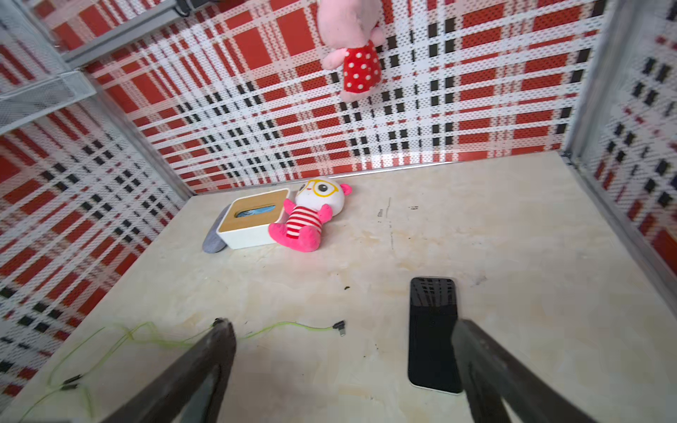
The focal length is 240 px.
(1) Along the line the hand is pointing, how far ahead of the fingertips does the pink plush toy near 321,197 lie? Answer in inches. Digits only.
Solution: 16.5
(2) Where is the pink plush toy near 321,197 left-right relative to the gripper fingers, and how far? Answer in inches. Digits only. Count right as positive.
Solution: -1.9
(3) left or right to line up w/ the phone near 433,312?
Solution: right
(4) How far does the camera sit from the phone near 433,312? Answer in inches. Digits only.
Solution: 14.3
